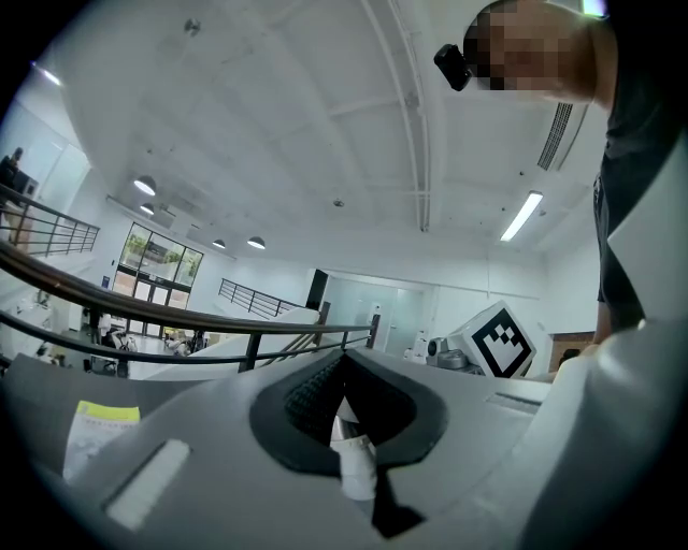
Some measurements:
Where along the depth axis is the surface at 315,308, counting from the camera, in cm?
527 cm

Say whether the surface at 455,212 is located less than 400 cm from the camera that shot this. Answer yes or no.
Yes

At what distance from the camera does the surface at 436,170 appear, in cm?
190 cm

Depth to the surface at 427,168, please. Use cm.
191 cm

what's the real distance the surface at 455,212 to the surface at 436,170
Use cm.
125 cm

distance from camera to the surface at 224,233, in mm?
5645 mm

